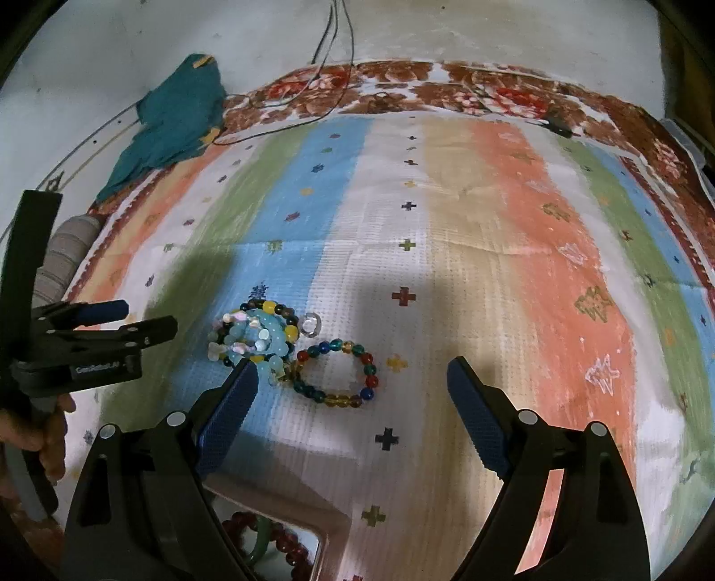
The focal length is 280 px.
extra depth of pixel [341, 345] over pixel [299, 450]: 4cm
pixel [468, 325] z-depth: 20cm
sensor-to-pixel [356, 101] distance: 56cm
